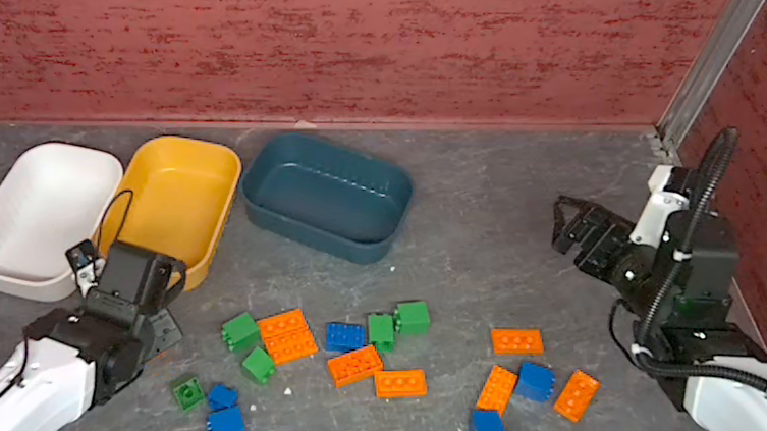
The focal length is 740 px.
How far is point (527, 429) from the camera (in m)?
0.921
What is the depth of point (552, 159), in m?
1.207
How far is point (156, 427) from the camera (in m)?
0.917
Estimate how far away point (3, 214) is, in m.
1.092
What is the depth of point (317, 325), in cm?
99.8
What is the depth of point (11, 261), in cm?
106.7
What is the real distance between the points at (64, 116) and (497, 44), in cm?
73.3
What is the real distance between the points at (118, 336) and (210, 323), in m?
0.363
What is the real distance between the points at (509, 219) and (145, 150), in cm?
56.6
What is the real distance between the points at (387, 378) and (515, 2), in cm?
56.9
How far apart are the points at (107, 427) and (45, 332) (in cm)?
34.8
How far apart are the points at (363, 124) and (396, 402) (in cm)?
50.6
